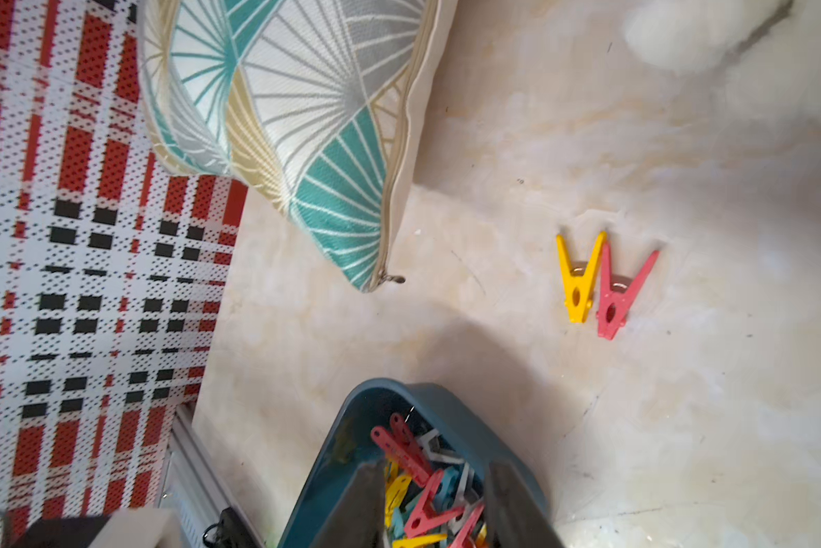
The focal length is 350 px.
Turned upside down, would this picture show the red clothespin at (614, 300) on the gripper's left?
Answer: Yes
Is the yellow clothespin at (580, 285) lost if only the left half of the frame is kept?
Answer: Yes
Suppose the yellow clothespin at (580, 285) gets flicked horizontally so it leaves the picture as soon as possible. Does it go left or right?
Answer: Right
